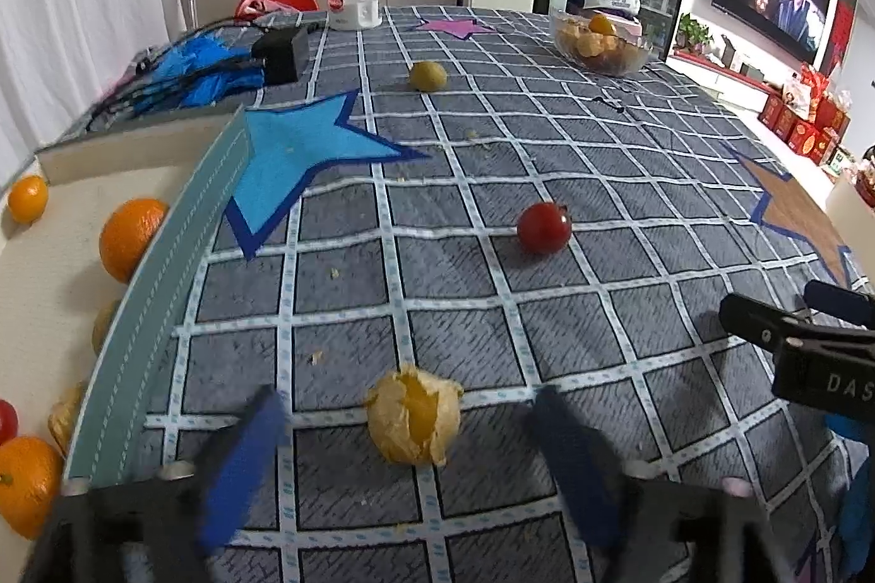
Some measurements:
The 3D distance between the husked fruit near (413, 418) and the worktop near (479, 301) comes to 2.5 inches.
Measured across, the husked fruit comes to 1.0 inches.
Measured from the camera, the worktop is 5.7 inches away.
From the look of it, the red tomato is 5.9 inches from the camera.
